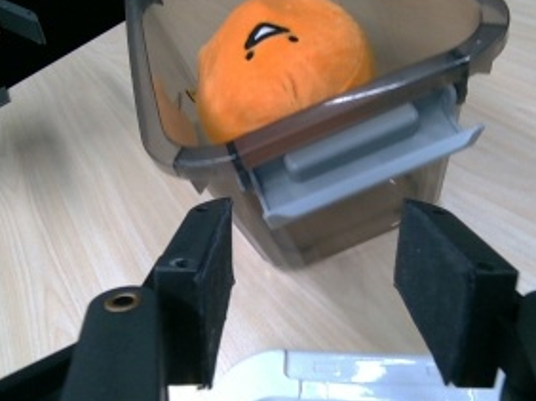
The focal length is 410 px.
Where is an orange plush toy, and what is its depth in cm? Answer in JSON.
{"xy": [286, 57], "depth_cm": 22.5}
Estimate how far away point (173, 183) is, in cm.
34.7
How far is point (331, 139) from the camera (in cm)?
16.8
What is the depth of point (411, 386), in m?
0.186
